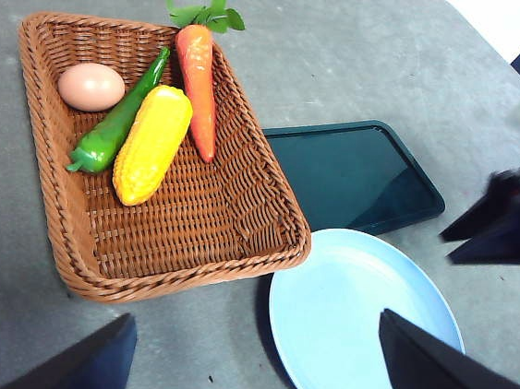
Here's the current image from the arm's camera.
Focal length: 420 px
Q: From fingertips to the wicker basket at [187, 231], what's the distance?
A: approx. 26.3 cm
